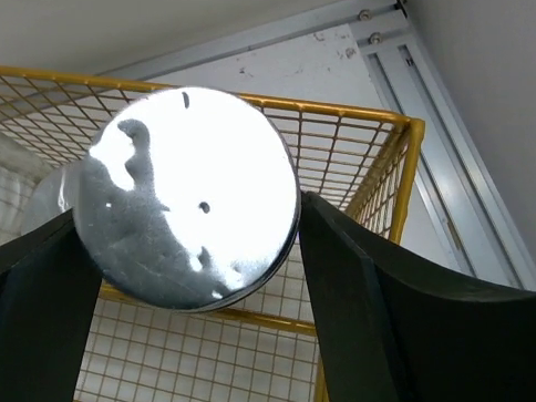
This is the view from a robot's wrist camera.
Q: how far the silver-lidded jar at (188, 201) from gripper fingers
I need it in inches.
A: 1.6
